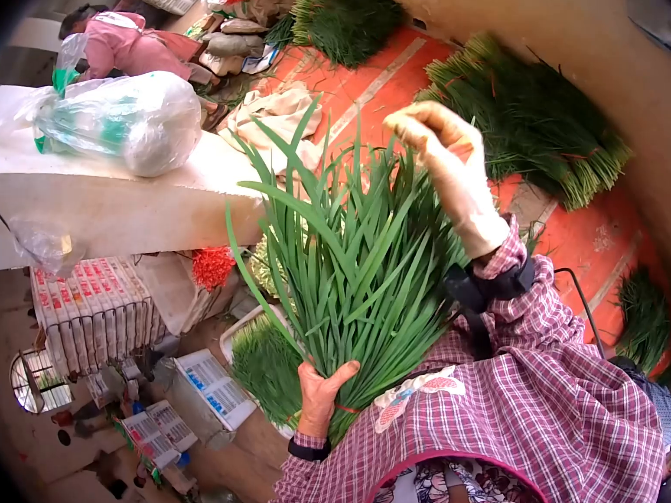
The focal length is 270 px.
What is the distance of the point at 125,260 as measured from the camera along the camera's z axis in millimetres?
1589

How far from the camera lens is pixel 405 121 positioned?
0.651 feet

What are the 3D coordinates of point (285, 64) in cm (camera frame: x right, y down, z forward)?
(-35.1, -123.4, 141.3)

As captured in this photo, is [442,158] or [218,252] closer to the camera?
[442,158]

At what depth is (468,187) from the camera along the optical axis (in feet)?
0.637

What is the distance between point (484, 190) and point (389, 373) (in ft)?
0.922

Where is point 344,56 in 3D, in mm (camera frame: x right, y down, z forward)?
(34, -1096, 1202)

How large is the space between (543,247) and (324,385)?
1.178m

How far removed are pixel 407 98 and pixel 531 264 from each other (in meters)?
1.354

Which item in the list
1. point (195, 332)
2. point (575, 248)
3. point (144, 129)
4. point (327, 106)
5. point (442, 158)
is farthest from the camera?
point (195, 332)

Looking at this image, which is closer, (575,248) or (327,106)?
(575,248)

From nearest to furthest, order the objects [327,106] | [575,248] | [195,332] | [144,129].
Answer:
[144,129] < [575,248] < [327,106] < [195,332]

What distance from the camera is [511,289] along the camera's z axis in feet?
0.739

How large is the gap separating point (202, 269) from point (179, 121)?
1.856 ft

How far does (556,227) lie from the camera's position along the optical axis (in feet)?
3.139

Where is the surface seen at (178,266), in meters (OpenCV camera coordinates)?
(-1.111, 0.104, 1.646)

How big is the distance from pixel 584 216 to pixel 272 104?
1.768m

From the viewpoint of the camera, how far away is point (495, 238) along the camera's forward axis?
0.207 m

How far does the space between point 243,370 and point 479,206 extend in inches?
50.09

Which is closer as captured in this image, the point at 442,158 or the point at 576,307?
the point at 442,158

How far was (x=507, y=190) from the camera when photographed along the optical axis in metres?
1.024

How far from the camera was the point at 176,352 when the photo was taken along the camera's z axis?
2110 millimetres

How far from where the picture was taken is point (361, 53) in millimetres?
1155
